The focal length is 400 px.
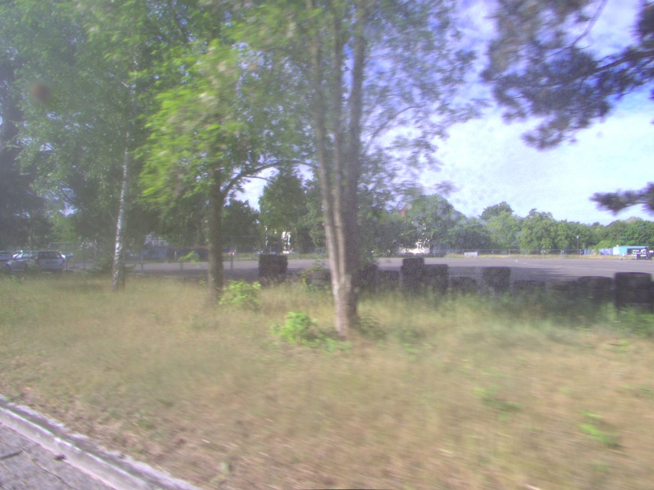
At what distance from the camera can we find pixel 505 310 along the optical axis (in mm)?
7516

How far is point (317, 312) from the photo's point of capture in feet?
24.7

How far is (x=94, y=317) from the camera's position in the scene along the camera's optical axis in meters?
7.35

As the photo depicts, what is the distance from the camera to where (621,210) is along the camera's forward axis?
6610 millimetres

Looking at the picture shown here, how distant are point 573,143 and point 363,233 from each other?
3.51 meters

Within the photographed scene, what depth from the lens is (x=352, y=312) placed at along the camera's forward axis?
5445 millimetres

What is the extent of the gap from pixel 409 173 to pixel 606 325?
421cm

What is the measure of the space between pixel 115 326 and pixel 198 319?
132cm

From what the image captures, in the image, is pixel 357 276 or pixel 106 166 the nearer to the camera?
pixel 357 276

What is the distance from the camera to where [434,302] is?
8.38m

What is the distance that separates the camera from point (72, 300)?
29.4 ft

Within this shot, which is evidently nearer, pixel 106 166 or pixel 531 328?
pixel 531 328

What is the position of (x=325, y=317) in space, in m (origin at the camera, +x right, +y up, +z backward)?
(-0.01, -1.20, -6.94)

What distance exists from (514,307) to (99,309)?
27.7ft

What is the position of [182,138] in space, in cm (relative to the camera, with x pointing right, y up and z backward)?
(-120, 86, -344)

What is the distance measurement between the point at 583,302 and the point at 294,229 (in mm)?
5995

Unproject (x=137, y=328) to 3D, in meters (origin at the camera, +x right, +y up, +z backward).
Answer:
(-2.99, -1.27, -6.44)

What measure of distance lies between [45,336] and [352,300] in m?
4.50

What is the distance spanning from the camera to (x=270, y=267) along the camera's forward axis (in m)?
13.4

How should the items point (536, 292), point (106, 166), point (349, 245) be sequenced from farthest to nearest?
point (106, 166)
point (536, 292)
point (349, 245)

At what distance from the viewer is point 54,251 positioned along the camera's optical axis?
25.1m

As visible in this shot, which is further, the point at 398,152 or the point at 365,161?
the point at 365,161

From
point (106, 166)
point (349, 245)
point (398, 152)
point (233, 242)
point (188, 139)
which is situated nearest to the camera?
point (188, 139)
